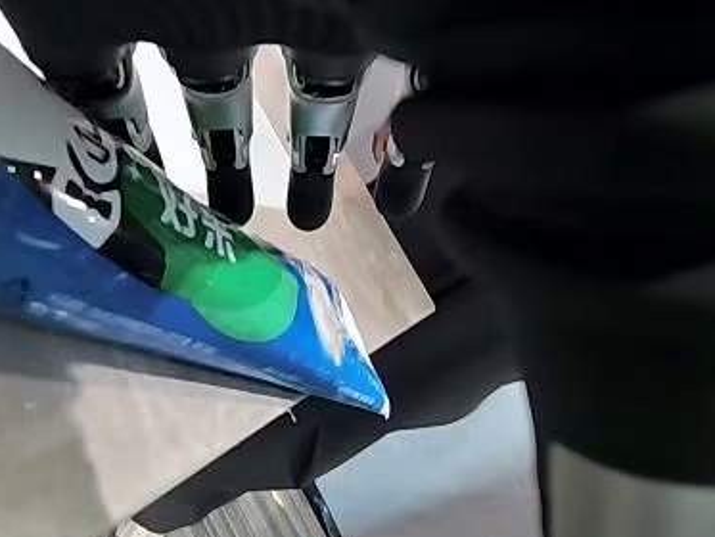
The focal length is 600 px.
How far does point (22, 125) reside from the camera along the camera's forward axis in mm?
91

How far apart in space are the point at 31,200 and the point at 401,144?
0.200ft

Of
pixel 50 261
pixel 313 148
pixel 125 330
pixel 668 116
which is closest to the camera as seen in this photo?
pixel 668 116

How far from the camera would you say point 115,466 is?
135mm

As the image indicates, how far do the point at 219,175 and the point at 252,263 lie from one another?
0.096 feet

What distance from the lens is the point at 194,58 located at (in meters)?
0.119

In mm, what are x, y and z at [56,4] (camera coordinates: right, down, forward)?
(-41, -36, 78)

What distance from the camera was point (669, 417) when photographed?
65 mm

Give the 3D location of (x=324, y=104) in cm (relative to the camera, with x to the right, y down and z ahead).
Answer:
(-0.9, -3.9, 14.4)

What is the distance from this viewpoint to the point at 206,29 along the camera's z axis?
8.3 cm

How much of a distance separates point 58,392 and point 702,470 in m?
0.122

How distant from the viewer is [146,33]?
3.37 inches

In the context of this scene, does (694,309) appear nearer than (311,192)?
Yes

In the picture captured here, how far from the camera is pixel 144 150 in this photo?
5.70 inches

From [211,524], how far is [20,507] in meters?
1.131

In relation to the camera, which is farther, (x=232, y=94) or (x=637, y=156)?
(x=232, y=94)

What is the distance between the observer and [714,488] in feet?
0.233

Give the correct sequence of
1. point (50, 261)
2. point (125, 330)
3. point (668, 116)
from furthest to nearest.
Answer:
point (125, 330)
point (50, 261)
point (668, 116)

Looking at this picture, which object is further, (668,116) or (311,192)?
(311,192)

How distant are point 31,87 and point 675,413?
101mm

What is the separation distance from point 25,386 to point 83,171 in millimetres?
53

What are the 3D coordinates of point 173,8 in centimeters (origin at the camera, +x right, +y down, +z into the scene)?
(-2.5, -3.4, 7.9)

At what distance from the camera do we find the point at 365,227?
1.463 feet
